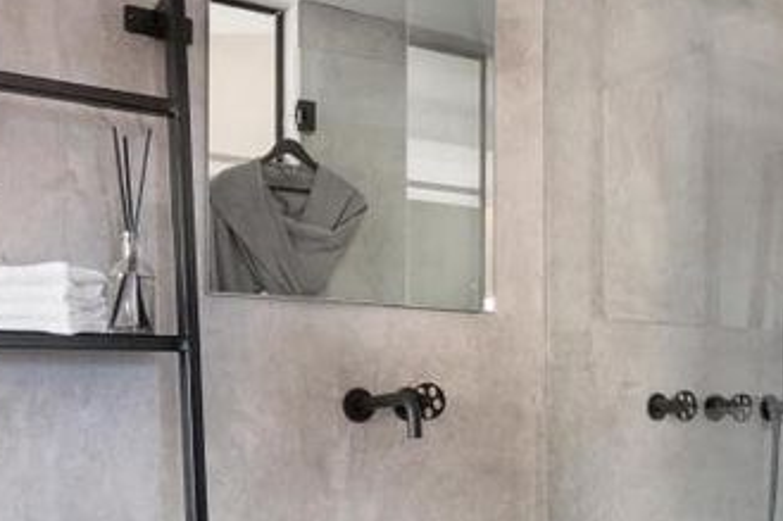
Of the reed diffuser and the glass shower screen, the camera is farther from the glass shower screen.
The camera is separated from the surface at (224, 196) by 1.7 metres.
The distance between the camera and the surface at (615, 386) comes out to 2.0 metres.
